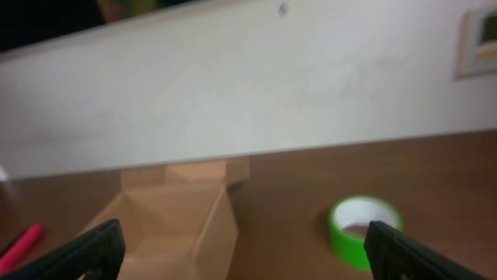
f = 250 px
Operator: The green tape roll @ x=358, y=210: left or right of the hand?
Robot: right
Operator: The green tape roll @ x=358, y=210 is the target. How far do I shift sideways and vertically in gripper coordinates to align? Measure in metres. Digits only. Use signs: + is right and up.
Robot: (0.17, -0.19)
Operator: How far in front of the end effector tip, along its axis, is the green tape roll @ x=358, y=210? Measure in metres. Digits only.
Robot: 0.24
